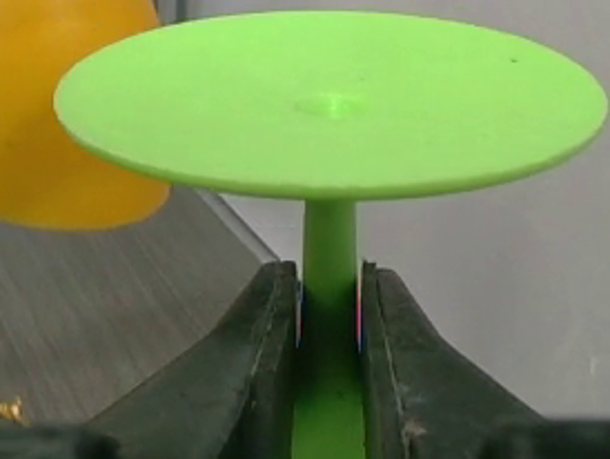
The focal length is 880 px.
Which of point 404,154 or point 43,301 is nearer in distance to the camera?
point 404,154

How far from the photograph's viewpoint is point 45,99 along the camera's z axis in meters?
0.310

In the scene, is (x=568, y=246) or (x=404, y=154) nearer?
(x=404, y=154)

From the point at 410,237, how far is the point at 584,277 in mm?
119

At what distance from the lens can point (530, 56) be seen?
0.423 ft

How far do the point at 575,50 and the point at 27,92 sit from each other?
21.2cm

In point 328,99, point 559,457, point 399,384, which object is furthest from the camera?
point 328,99

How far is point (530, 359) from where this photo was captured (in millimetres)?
397

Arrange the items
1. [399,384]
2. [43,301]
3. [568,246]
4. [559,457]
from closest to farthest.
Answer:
[559,457] < [399,384] < [568,246] < [43,301]

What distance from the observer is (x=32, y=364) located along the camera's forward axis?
45.3cm

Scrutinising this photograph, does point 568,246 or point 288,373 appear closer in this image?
point 288,373

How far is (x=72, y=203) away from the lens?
1.078 ft

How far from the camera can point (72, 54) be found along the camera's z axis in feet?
1.009

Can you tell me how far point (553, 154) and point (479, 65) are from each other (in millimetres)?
32

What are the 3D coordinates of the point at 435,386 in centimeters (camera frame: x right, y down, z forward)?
(1.4, 1.6, 9.1)

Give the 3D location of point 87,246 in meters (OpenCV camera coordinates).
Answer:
(-0.136, 0.010, 0.559)

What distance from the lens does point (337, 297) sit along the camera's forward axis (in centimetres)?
12.2

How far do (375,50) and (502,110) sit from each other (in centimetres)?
3.0

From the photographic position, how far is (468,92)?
0.119 metres

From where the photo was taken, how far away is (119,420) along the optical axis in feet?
0.272

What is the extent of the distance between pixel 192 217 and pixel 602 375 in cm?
32.5

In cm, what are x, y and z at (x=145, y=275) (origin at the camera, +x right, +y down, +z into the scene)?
(-9.6, 2.7, 53.7)

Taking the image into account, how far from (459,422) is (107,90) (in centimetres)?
6.7
